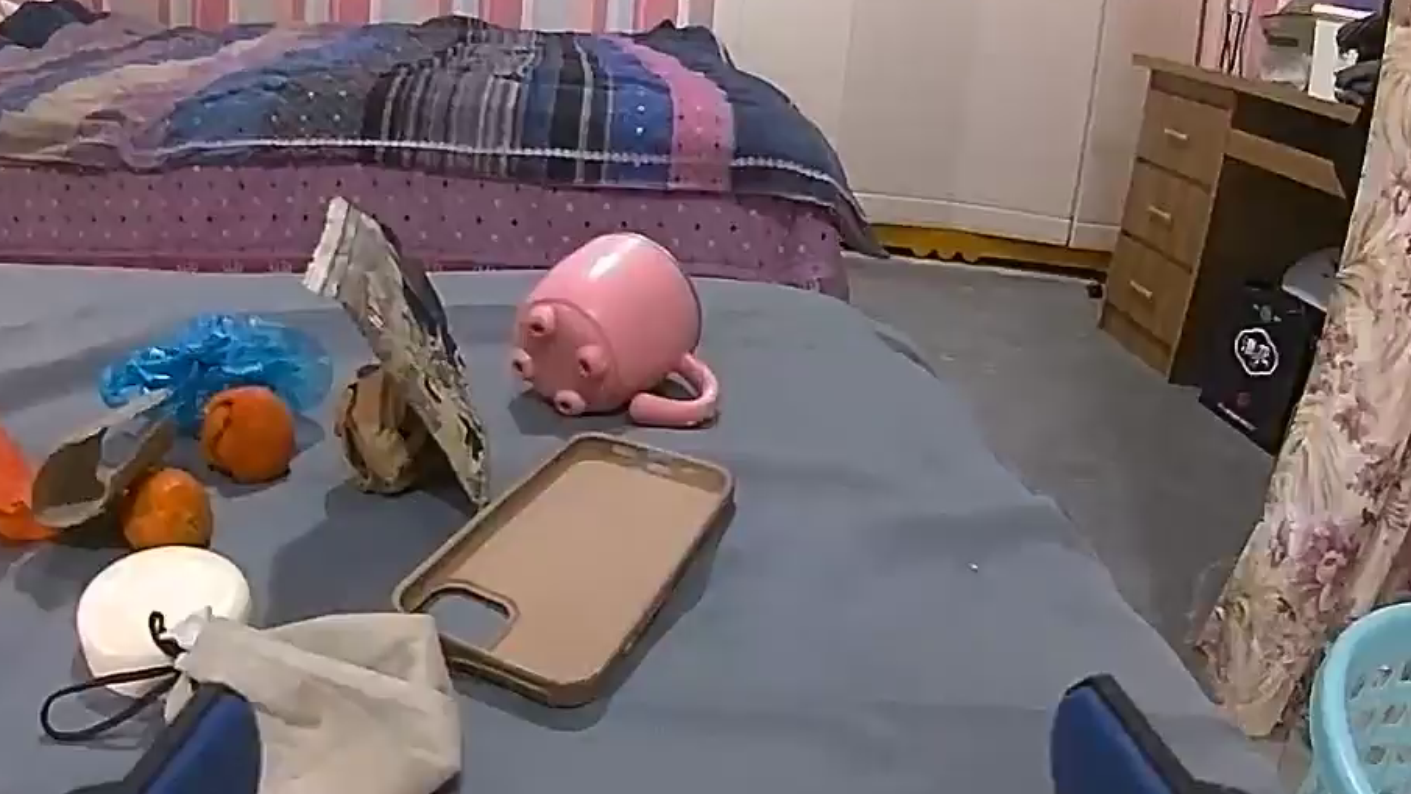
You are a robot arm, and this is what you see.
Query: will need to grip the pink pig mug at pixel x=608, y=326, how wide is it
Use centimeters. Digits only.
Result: 9.0
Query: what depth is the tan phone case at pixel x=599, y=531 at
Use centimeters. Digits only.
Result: 36.0
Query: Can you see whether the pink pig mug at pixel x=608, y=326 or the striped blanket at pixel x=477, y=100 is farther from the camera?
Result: striped blanket
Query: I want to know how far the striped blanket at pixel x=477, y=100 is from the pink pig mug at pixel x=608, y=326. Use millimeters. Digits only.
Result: 996
